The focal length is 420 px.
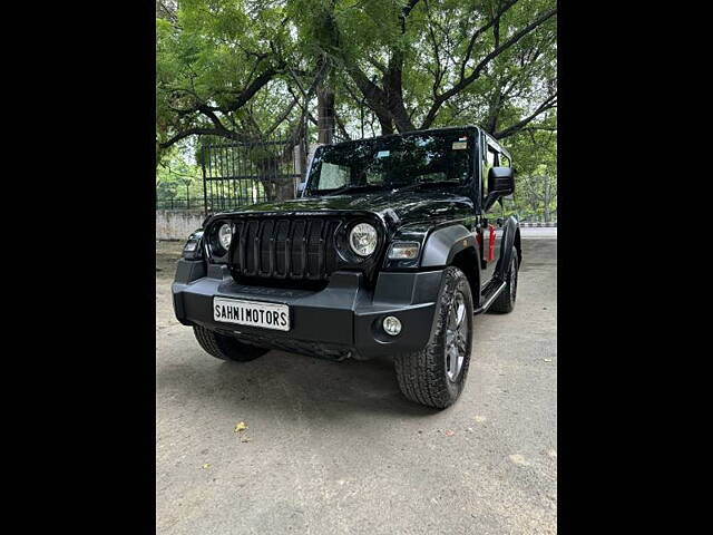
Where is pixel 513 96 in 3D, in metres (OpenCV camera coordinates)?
(3.85, -4.21, 10.38)

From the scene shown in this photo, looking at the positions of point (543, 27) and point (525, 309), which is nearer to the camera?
point (525, 309)

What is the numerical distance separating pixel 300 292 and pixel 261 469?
87 centimetres

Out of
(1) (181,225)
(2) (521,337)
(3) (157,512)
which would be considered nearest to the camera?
(3) (157,512)

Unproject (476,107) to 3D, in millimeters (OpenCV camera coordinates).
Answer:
(3040, -4059, 10719)

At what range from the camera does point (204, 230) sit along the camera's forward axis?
271cm

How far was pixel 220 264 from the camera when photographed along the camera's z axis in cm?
261

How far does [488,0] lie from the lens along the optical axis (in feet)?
26.0

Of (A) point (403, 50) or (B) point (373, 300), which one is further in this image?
(A) point (403, 50)

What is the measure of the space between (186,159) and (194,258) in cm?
1515

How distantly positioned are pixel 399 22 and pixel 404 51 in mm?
447

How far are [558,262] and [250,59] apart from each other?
8695mm

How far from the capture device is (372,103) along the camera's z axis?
951cm

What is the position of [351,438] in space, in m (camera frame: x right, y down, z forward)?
(-0.03, 0.88, 2.18)

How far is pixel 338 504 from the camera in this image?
1690mm

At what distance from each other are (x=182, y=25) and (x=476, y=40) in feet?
20.3

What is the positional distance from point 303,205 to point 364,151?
1.34m

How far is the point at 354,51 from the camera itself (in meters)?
6.23

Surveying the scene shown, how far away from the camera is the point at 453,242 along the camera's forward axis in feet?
7.60

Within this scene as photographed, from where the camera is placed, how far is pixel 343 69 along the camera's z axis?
656cm

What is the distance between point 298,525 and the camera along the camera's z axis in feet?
5.18

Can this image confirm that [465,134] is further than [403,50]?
No

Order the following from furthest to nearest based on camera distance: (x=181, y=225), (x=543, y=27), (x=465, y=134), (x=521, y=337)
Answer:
1. (x=181, y=225)
2. (x=543, y=27)
3. (x=521, y=337)
4. (x=465, y=134)
